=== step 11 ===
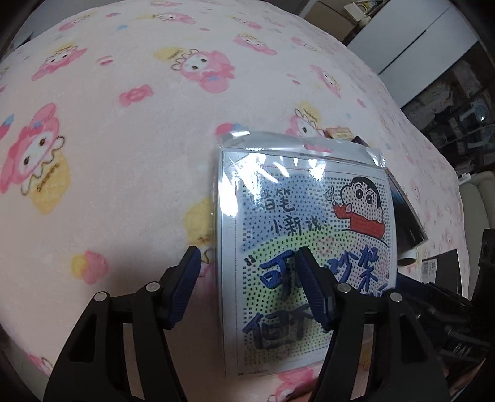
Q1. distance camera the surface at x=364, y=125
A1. 31.0 cm

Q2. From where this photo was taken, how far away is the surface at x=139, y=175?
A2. 11.3 cm

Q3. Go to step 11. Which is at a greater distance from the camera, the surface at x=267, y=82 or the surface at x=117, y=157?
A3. The surface at x=267, y=82

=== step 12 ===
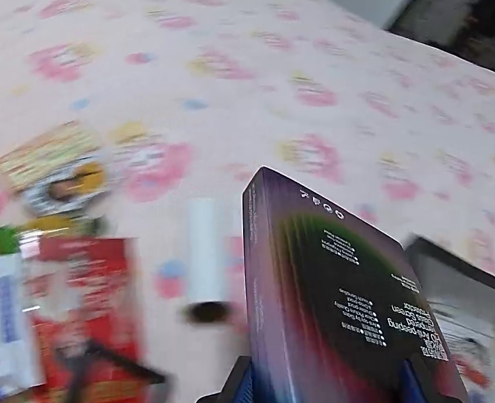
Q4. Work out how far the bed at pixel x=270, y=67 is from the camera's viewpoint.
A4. 55.8 cm

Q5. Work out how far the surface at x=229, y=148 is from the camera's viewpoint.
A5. 39.9 cm

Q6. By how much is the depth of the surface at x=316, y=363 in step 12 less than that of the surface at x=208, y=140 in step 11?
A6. 4.7 cm

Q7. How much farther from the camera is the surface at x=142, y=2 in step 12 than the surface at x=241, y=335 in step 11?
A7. 47.6 cm

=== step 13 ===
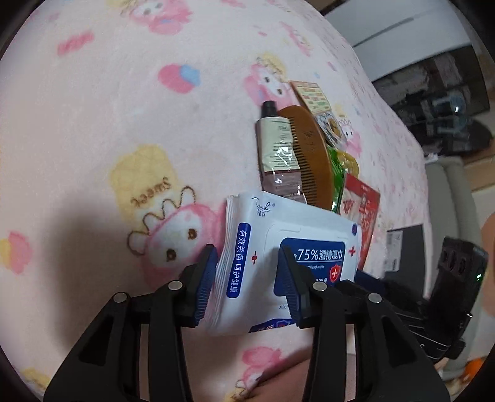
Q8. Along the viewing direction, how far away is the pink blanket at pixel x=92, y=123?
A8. 6.9 cm

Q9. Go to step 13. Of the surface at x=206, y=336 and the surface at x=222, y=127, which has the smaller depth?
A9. The surface at x=206, y=336

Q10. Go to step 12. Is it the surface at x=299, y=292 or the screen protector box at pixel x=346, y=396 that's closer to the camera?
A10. The screen protector box at pixel x=346, y=396

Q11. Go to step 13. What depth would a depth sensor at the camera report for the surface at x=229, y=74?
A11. 13.2 cm

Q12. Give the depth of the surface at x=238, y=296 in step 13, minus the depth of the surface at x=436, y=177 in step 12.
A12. -45.1 cm

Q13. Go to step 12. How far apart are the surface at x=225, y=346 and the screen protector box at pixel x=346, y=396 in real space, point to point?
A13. 18.6 cm

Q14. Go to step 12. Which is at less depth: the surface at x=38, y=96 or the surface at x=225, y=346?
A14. The surface at x=225, y=346

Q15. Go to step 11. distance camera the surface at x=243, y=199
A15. 11.7 cm

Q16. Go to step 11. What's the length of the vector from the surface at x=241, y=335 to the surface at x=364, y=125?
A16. 40.1 cm

